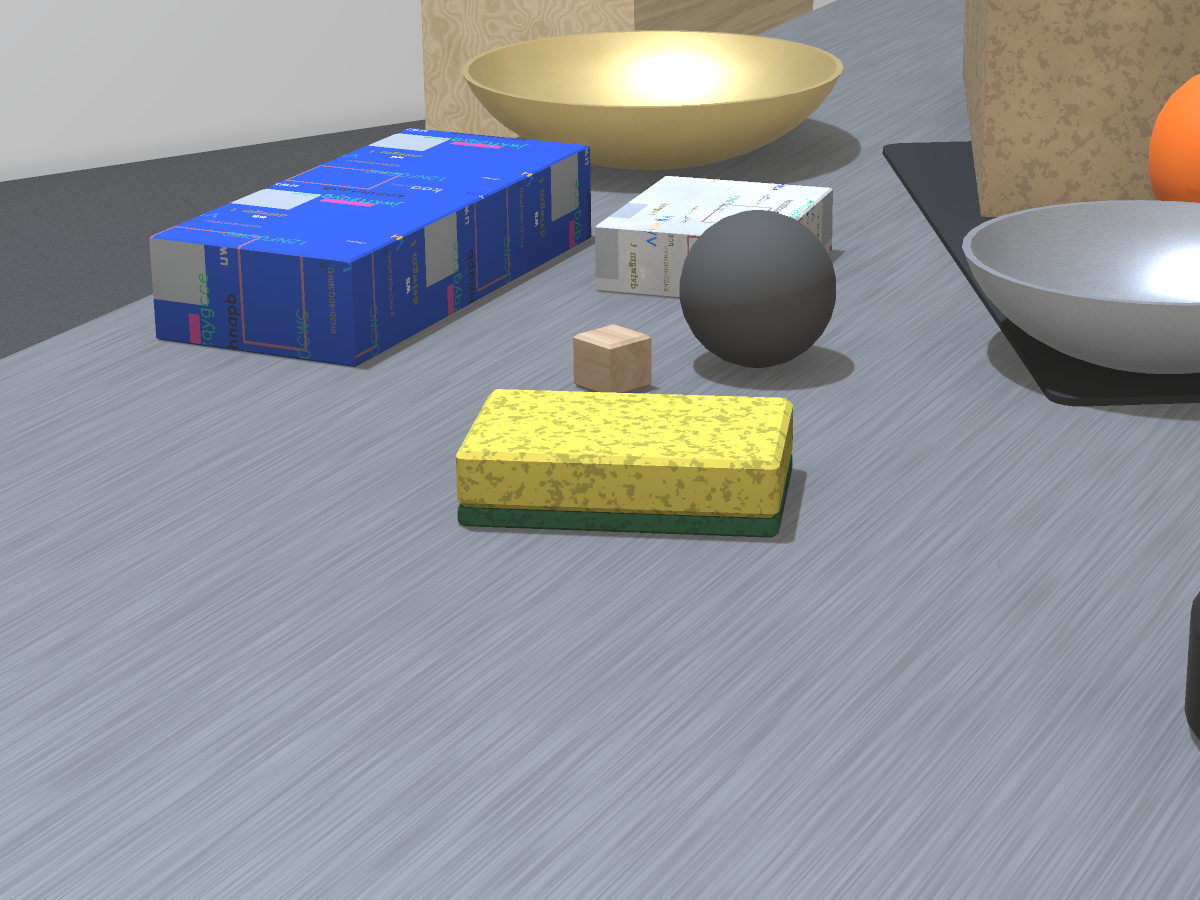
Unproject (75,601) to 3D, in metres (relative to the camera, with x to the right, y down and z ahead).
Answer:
(-0.152, 0.044, 0.792)

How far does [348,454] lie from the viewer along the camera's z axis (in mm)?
910

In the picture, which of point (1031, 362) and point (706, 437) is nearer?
point (706, 437)

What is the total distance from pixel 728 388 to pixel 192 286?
20.8cm

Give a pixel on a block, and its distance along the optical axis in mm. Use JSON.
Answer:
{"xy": [612, 360], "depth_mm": 957}

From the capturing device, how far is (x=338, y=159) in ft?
3.72

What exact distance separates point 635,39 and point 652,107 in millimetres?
177

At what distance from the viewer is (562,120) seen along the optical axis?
1237 millimetres

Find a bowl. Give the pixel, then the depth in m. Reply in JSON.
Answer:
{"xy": [654, 82], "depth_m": 1.380}

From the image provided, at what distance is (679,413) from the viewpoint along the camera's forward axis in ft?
2.85

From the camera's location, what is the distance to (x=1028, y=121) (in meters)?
1.16

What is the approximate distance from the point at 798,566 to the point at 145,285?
122.24 inches

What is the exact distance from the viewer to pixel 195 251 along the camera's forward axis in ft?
3.33

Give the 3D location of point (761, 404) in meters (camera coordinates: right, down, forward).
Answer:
(0.052, -0.015, 0.876)

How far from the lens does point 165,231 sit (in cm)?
102.7

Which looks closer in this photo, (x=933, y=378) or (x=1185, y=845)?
(x=1185, y=845)

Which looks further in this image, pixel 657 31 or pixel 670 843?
pixel 657 31

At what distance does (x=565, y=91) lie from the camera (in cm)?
136.6

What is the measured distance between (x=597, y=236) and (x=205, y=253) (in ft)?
0.53
